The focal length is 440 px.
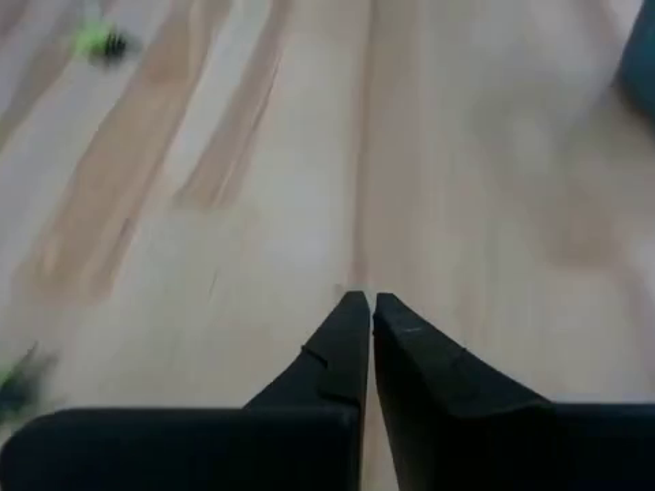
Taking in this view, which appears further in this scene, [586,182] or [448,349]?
[586,182]

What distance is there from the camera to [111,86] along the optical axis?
0.852 ft

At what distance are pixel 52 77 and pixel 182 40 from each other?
8.1cm

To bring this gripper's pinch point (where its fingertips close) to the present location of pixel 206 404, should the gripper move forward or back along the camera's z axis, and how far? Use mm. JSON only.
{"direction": "forward", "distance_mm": 45}

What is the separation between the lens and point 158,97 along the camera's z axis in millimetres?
253

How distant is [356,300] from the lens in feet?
0.33

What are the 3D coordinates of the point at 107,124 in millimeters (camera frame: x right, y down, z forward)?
(-119, -65, 239)

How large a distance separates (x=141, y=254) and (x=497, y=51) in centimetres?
24.2

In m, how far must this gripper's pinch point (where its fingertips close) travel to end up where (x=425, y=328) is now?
0.03

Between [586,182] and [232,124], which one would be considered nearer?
[586,182]

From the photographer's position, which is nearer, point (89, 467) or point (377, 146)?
point (89, 467)

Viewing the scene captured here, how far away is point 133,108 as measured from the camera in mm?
247

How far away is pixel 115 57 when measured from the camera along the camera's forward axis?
0.907ft

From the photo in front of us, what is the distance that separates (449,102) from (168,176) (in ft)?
0.51

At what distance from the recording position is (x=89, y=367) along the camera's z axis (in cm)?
16.2

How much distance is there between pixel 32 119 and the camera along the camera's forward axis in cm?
24.3

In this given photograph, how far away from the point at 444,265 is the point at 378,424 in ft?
0.23

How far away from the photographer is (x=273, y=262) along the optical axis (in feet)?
0.61

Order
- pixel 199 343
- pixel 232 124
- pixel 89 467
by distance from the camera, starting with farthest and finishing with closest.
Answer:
pixel 232 124
pixel 199 343
pixel 89 467

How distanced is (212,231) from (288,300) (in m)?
0.05

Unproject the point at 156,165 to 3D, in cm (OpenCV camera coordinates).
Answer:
(-8.5, -4.0, 22.1)

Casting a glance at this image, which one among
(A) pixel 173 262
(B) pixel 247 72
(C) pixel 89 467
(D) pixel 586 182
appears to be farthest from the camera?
(B) pixel 247 72

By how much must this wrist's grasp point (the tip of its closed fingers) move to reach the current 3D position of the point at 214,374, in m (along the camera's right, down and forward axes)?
(-0.053, 0.029, 0.051)

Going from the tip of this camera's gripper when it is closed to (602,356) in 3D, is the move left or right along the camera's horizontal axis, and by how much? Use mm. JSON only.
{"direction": "right", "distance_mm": 89}

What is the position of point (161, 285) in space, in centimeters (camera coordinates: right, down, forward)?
(-6.7, 1.6, 18.2)

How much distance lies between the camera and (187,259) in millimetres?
188

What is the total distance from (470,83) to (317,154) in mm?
107
